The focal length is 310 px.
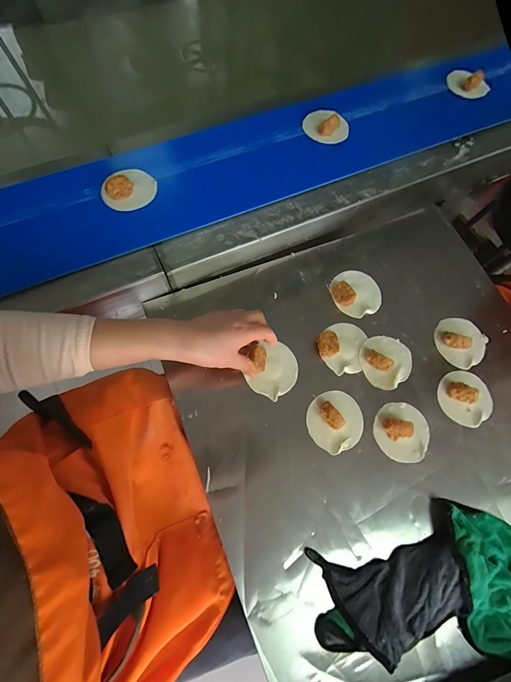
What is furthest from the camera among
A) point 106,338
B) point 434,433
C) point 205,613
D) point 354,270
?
point 354,270

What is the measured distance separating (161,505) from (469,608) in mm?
428

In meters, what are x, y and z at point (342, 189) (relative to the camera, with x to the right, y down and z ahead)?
(0.154, -0.269, 0.551)

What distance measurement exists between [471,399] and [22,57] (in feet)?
6.846

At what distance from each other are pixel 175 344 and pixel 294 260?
0.929 ft

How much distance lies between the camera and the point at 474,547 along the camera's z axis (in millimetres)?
397

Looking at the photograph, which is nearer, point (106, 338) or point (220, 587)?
point (106, 338)

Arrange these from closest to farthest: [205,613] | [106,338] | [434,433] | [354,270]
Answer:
[106,338]
[205,613]
[434,433]
[354,270]

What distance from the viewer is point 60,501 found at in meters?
0.280

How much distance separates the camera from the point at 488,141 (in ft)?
2.011

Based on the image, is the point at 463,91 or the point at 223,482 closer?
the point at 223,482

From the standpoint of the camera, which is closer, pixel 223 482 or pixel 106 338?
pixel 106 338

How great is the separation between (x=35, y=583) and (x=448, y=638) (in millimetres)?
519

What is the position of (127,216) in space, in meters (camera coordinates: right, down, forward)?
(-0.235, -0.229, 0.576)

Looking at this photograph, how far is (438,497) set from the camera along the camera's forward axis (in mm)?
442

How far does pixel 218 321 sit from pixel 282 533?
300mm

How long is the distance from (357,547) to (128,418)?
1.200 feet

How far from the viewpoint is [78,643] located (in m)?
0.225

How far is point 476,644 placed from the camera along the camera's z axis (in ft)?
1.241

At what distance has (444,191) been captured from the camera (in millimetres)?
663

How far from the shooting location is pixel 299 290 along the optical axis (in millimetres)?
540

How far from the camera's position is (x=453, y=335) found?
50.0cm

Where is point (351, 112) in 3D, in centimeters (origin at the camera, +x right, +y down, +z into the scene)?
(18.8, -44.7, 60.9)
